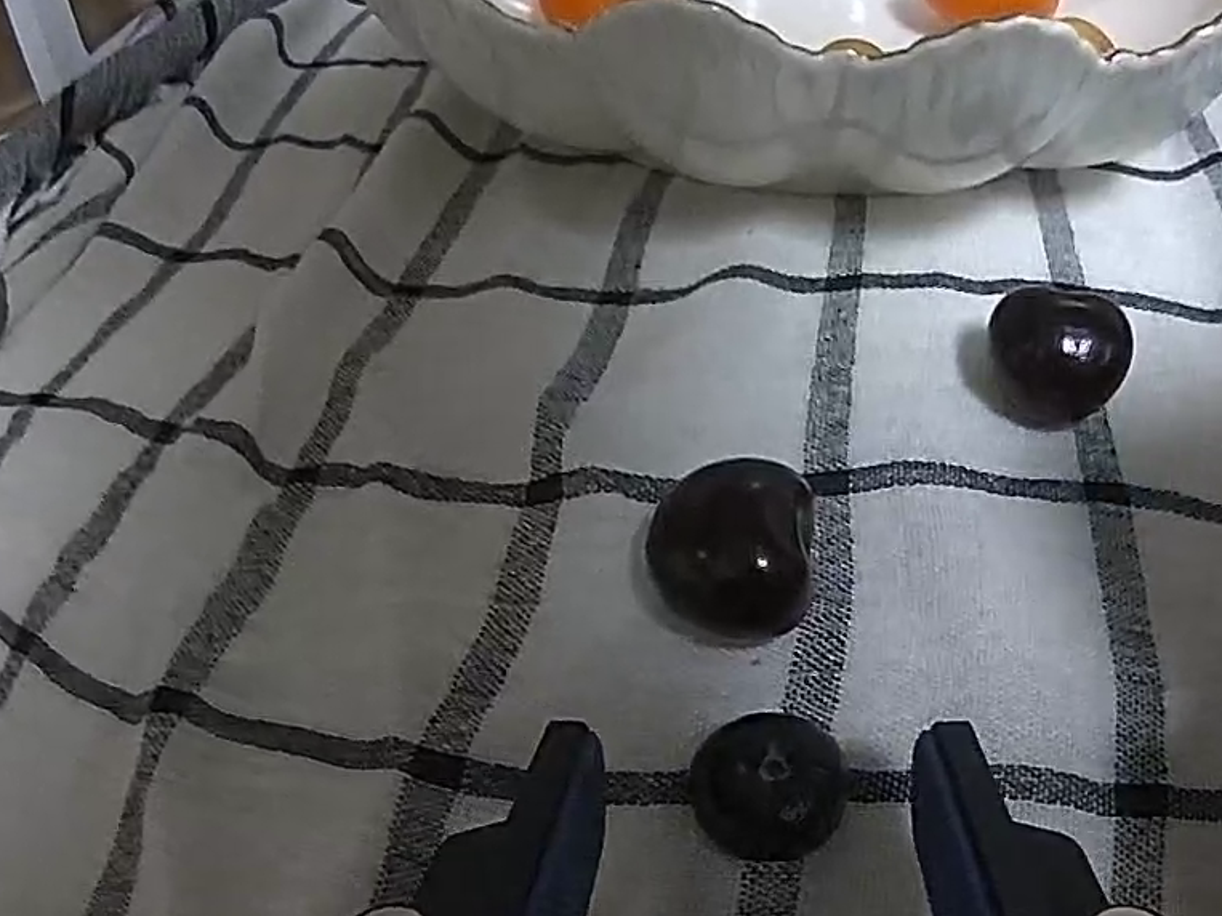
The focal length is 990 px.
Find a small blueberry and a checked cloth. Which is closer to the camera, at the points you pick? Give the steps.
Small blueberry: pixel (769, 787), depth ≈ 13.1 cm
Checked cloth: pixel (128, 530), depth ≈ 17.3 cm
Depths: 13.1 < 17.3
Answer: small blueberry
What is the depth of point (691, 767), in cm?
13.7
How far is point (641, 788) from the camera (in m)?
0.143
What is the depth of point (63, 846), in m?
0.129
